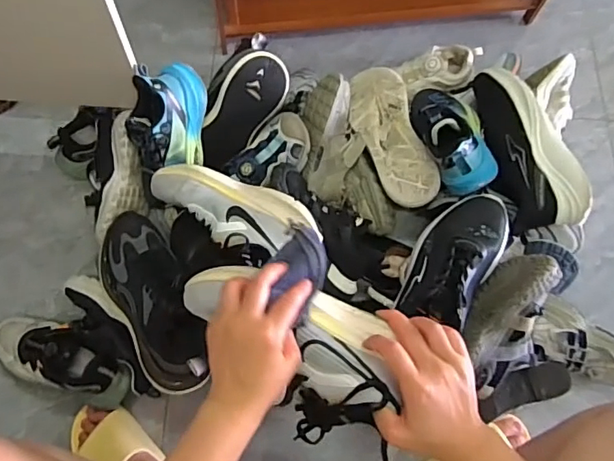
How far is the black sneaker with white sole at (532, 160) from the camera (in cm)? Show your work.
Opposite edges: (487, 68), (569, 225)
Real size parallel to the image plane ≈ 28.7 cm
Size in pixels = √((569 − 487)² + (225 − 68)²) = 177 px
Focal length ≈ 510 px
Depth = focal length × real size / size in pixels = 510 × 28.7 / 177 = 82.7 cm
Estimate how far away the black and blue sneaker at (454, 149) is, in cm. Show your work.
Opposite edges: (426, 88), (479, 191)
Real size parallel to the image plane ≈ 19.4 cm
Size in pixels = √((479 − 426)² + (191 − 88)²) = 116 px
Depth = focal length × real size / size in pixels = 510 × 19.4 / 116 = 85.3 cm
